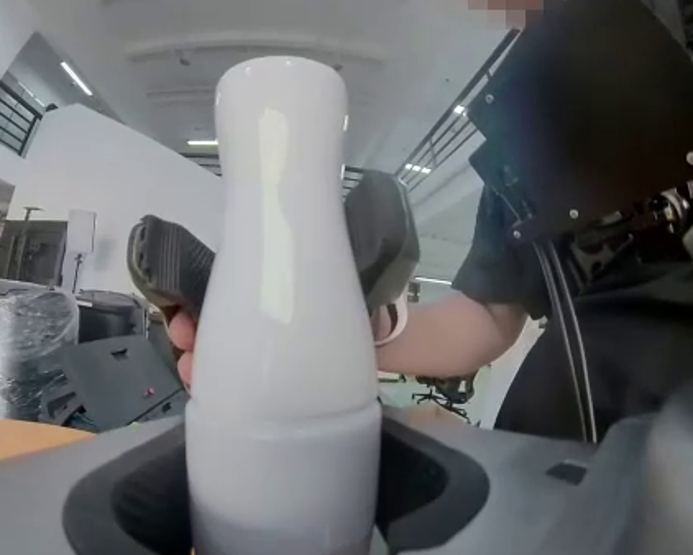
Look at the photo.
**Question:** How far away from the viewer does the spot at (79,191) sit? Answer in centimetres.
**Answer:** 226.1 centimetres.

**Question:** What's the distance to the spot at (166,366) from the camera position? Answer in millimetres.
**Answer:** I'd say 1227 millimetres.

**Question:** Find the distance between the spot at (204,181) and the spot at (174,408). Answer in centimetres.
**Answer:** Estimated: 293.5 centimetres.

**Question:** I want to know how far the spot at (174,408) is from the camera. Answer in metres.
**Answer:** 1.028 metres from the camera.

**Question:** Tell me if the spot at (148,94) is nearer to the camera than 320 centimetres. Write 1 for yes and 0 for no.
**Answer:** 0

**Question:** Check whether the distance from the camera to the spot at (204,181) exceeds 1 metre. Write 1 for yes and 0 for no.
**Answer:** 1

